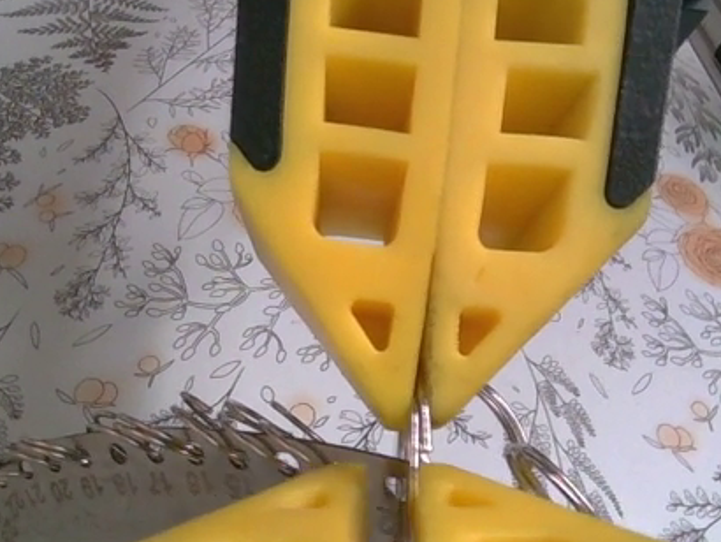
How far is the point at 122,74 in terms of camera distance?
33.1 centimetres

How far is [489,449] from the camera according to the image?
235mm

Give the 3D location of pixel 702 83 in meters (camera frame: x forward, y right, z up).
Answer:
(0.410, 0.211, 0.115)

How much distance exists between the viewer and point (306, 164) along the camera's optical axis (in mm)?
79

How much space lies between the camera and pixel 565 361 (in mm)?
262

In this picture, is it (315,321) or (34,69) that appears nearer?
(315,321)

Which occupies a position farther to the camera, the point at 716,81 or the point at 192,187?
the point at 716,81

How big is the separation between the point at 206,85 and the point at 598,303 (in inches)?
8.31

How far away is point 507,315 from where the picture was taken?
0.081 meters

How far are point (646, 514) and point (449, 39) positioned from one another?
0.204 meters

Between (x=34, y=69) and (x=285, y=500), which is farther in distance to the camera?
(x=34, y=69)

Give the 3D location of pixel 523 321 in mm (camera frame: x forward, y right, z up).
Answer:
(82, 19, -6)

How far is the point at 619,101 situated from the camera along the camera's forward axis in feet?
0.260

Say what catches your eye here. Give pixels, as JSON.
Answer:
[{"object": "thin metal keyring", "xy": [415, 446]}]

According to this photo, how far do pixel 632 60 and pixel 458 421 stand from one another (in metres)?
0.178

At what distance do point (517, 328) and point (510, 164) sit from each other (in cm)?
1.9

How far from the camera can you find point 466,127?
0.079m

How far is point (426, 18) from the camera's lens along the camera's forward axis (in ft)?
0.252
